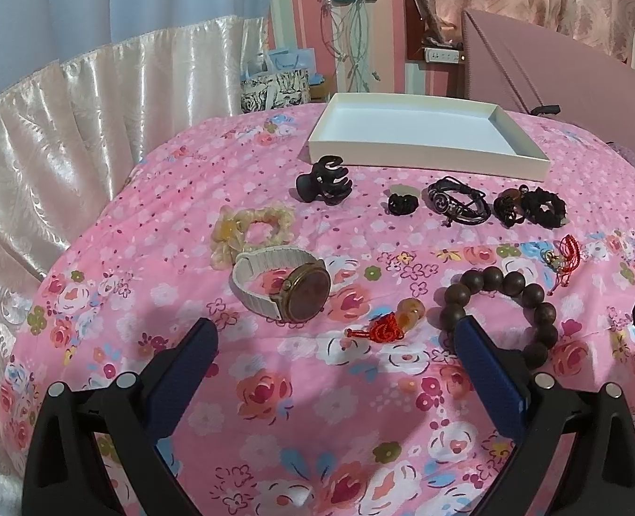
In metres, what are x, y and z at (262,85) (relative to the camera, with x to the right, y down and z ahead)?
(-0.161, -0.481, 0.700)

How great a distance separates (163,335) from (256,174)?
9.02 inches

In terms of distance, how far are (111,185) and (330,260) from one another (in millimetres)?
402

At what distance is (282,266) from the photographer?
0.238 metres

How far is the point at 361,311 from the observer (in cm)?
20.3

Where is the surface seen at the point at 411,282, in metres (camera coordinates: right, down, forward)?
(0.072, 0.020, 0.214)

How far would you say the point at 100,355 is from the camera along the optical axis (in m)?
0.183

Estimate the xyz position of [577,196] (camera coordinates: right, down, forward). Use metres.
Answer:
(0.345, -0.076, 0.263)

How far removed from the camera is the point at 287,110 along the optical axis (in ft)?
1.595

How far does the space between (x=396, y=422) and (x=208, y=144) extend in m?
0.461

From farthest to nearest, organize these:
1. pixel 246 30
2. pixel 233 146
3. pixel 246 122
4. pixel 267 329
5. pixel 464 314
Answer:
pixel 246 30 → pixel 246 122 → pixel 233 146 → pixel 267 329 → pixel 464 314

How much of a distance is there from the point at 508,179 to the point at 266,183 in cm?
30.8

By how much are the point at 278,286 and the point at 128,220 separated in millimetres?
207

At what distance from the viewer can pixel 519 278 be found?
0.604 ft

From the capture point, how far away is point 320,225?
10.75 inches

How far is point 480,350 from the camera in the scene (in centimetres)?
8.3

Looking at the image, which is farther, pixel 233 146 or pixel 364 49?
pixel 364 49

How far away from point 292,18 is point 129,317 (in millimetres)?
1176

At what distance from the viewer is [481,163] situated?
30.1 centimetres

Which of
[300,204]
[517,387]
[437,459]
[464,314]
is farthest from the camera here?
[300,204]

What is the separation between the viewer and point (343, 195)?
0.948 ft

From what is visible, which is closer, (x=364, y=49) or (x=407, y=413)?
(x=407, y=413)

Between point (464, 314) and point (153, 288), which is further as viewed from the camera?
point (153, 288)
